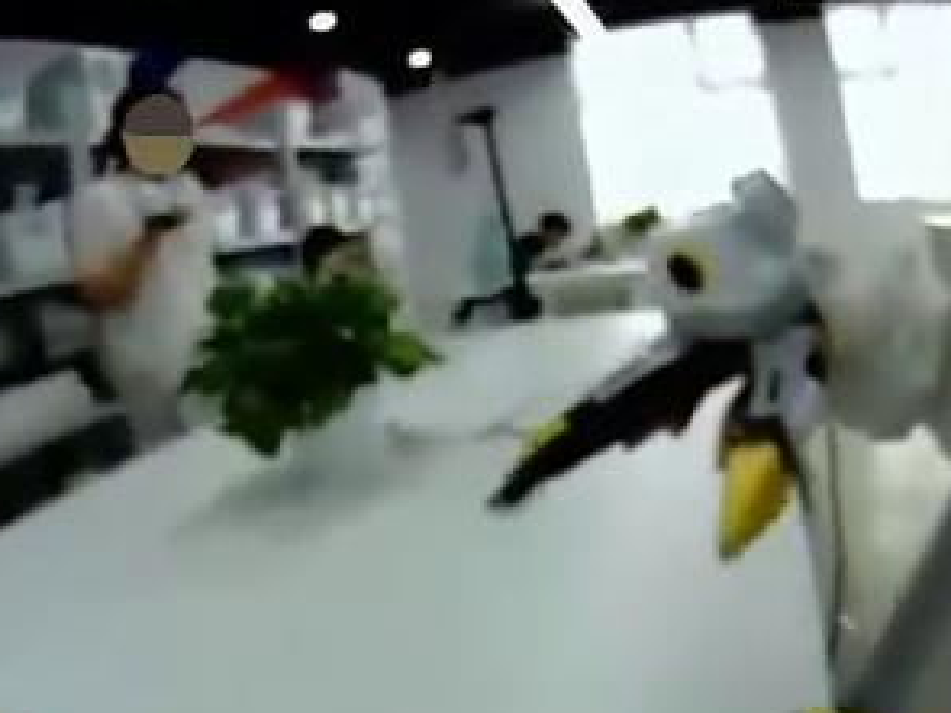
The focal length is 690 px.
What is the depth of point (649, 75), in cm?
452.2
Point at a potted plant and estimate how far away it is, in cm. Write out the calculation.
Location: (294, 346)
Edges: (219, 426), (376, 277)
Size in the image = √((376 − 219)² + (426 − 277)²) = 216 px
Physical size ≈ 29.7 cm
Depth = focal length × physical size / size in the image = 690 × 29.7 / 216 = 94.9 cm
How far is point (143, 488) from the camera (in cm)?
112.8
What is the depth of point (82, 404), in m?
2.576
